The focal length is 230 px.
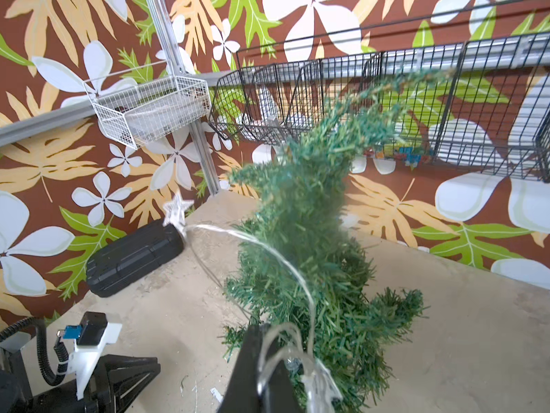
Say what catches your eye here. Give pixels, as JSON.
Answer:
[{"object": "clear star", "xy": [177, 209]}, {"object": "string lights", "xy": [272, 250]}]

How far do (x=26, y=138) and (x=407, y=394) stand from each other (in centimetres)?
87.3

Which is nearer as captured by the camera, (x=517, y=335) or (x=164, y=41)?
(x=517, y=335)

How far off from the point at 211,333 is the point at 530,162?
2.105 ft

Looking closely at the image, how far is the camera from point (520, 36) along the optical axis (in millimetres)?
320

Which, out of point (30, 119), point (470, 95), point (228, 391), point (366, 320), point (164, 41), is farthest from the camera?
point (164, 41)

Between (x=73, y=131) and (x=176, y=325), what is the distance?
513 mm

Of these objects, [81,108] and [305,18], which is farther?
[81,108]

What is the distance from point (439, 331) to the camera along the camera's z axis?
44.1cm

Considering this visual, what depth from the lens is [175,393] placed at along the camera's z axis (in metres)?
0.408

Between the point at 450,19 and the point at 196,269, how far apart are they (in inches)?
27.16

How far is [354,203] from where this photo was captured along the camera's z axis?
0.641 meters

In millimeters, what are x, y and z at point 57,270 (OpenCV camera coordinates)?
(-585, 161, 579)

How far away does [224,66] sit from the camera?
634 millimetres

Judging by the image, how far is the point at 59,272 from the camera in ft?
1.913

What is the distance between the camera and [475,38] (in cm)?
36.2

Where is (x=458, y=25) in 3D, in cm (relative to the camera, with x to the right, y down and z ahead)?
(27.1, -25.0, 36.4)

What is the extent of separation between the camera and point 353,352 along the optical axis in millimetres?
191
